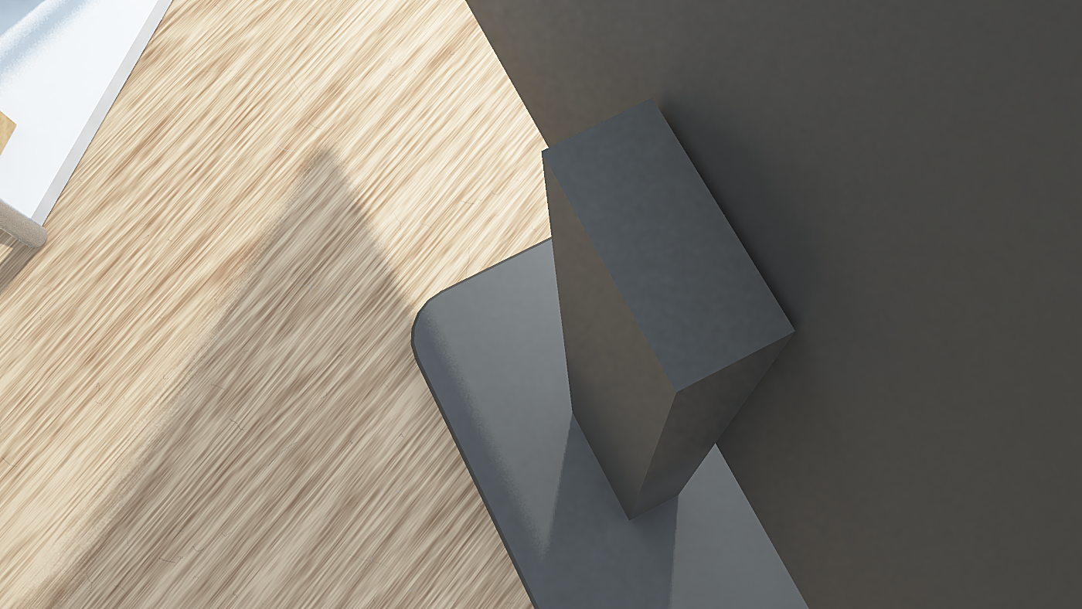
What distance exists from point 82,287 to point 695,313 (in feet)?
1.331

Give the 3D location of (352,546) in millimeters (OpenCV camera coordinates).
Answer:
(-86, 111, 450)

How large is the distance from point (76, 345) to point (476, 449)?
0.209m

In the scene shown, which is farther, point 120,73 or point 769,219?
point 120,73

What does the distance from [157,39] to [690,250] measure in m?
0.443

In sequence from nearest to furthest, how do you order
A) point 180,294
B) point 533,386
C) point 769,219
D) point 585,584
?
1. point 769,219
2. point 585,584
3. point 533,386
4. point 180,294

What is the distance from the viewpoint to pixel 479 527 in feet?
1.475

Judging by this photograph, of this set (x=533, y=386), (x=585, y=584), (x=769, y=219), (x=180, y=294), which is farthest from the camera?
(x=180, y=294)

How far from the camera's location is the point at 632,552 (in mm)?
433

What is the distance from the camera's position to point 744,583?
426 millimetres

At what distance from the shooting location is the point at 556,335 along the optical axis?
0.464 metres

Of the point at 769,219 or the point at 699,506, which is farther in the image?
the point at 699,506

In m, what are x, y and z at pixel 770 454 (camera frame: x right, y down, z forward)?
(0.058, 0.038, 0.251)

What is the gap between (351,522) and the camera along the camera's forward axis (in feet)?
1.487

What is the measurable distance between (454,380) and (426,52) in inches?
7.22

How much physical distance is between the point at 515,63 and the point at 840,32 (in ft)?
0.727

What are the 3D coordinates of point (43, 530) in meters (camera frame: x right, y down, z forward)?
(-0.233, 0.106, 0.460)

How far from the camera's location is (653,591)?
0.428 meters

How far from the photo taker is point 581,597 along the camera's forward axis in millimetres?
428

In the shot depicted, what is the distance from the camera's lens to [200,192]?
50.7cm

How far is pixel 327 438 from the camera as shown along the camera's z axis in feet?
1.527

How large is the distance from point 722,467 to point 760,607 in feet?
0.201

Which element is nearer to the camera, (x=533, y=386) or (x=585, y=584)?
(x=585, y=584)
